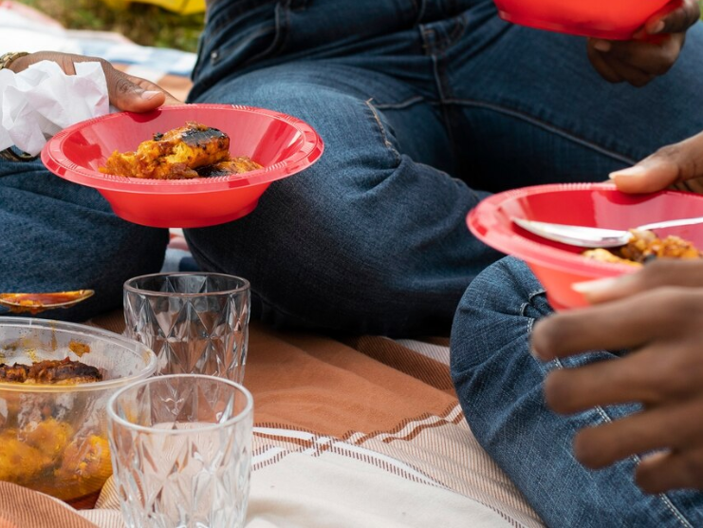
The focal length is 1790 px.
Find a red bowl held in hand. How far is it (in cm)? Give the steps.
Pixel: (184, 195)
Edges: (47, 167), (323, 151)
Span in the image = sqrt((323 - 47)^2 + (167 - 151)^2) = 276 px
True span: about 17.4 cm
Depth = focal length * true span / span in the image = 1790 * 17.4 / 276 = 112.8 cm
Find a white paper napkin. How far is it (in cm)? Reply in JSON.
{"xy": [32, 106], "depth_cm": 118.9}
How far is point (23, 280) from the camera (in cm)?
122.9
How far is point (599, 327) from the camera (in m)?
0.815
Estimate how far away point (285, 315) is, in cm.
126.0
